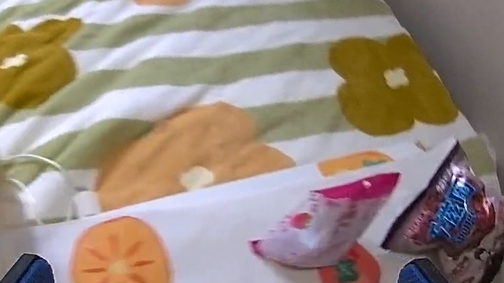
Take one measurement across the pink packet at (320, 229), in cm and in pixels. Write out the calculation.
True size ≈ 11.9 cm
Opposite edges: (279, 265), (387, 172)
Size in the image = √((387 - 279)² + (265 - 172)²) = 143 px
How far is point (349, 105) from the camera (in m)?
0.710
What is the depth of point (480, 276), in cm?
31.5
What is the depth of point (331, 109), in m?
0.703
